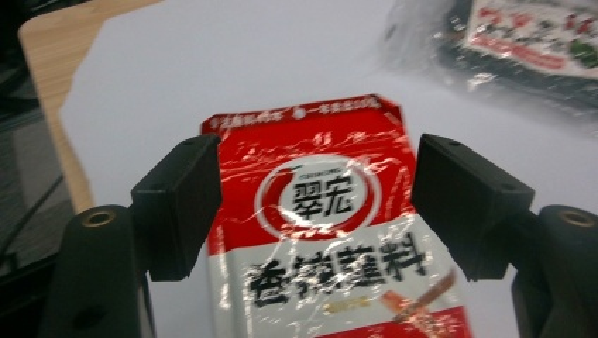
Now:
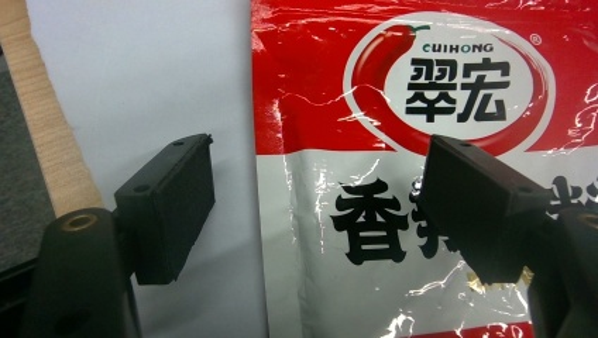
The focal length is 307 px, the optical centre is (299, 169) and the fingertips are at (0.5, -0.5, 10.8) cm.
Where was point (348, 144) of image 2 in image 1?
[258, 241]
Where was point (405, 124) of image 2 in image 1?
[293, 223]
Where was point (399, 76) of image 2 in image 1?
[289, 196]
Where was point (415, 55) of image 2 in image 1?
[296, 183]
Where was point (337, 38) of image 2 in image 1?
[248, 183]
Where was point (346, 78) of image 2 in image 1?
[256, 204]
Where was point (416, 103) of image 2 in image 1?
[299, 210]
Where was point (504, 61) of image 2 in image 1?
[347, 176]
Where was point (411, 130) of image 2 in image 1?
[296, 226]
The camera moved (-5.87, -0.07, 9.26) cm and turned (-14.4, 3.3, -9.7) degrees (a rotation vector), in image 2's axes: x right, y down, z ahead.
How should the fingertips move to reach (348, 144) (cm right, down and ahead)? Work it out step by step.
Same point in image 1: (258, 241)
Lens distortion: small
Corrected for the turn = (258, 241) rotated by (14.4, -3.3, 9.7) degrees = (236, 154)
Parallax in x = 236 - 348 = -112 px
Pixels from centre = 236 - 299 = -63 px
Depth = (focal length * move right - pixels from centre * move ahead) / parallax = (307 * (-5.87) - (-63) * 9.26) / (-112) = (-1802.09 - (-583.38)) / (-112) = -1218.71 / (-112) = 10.9 cm
Right of the camera = (x - centre x) * depth / focal length = (348 - 299) * 10.9 / 307 = 1.7 cm
Down from the camera = (y - centre y) * depth / focal length = (144 - 169) * 10.9 / 307 = -0.9 cm
Offset = (right, down, depth) - fingertips = (1.7, -0.9, 10.9) - (0.5, -0.5, 10.8) = (1.2, -0.4, 0.1) cm
Is that point where the fingertips would close? yes
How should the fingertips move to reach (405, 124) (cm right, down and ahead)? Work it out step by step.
Same point in image 1: (293, 223)
Lens distortion: small
Corrected for the turn = (293, 223) rotated by (14.4, -3.3, 9.7) degrees = (273, 142)
Parallax in x = 273 - 405 = -132 px
Pixels from centre = 273 - 299 = -26 px
Depth = (focal length * move right - pixels from centre * move ahead) / parallax = (307 * (-5.87) - (-26) * 9.26) / (-132) = (-1802.09 - (-240.76)) / (-132) = -1561.33 / (-132) = 11.8 cm
Right of the camera = (x - centre x) * depth / focal length = (405 - 299) * 11.8 / 307 = 4.1 cm
Down from the camera = (y - centre y) * depth / focal length = (124 - 169) * 11.8 / 307 = -1.7 cm
Offset = (right, down, depth) - fingertips = (4.1, -1.7, 11.8) - (0.5, -0.5, 10.8) = (3.6, -1.2, 1.0) cm
Is that point where the fingertips would close? maybe
